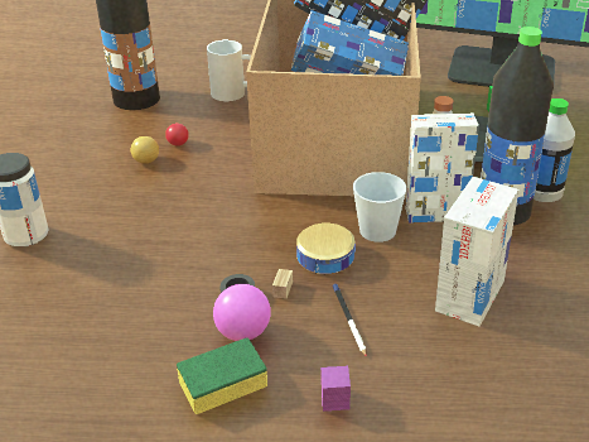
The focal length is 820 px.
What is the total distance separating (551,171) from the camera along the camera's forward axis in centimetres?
127.5

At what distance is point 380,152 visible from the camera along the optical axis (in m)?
1.284

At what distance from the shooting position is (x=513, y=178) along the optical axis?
1211mm

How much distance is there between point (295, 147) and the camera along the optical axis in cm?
129.3

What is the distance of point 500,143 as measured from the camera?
1.188 m

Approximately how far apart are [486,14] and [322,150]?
57.5cm

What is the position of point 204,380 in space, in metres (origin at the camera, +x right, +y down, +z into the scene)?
(-0.104, 0.188, 0.990)

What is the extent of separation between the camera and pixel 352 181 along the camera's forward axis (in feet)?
4.339

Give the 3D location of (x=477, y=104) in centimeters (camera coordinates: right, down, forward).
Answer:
(36.1, -23.1, 158.0)

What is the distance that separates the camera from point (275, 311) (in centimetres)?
112.9

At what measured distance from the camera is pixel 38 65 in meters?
1.744

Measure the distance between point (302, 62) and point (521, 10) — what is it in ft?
1.642

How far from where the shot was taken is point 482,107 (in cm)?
156.8

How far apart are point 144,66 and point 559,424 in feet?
3.242

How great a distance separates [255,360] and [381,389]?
159 mm

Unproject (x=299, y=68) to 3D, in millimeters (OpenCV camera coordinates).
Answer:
(9, -271, 1451)
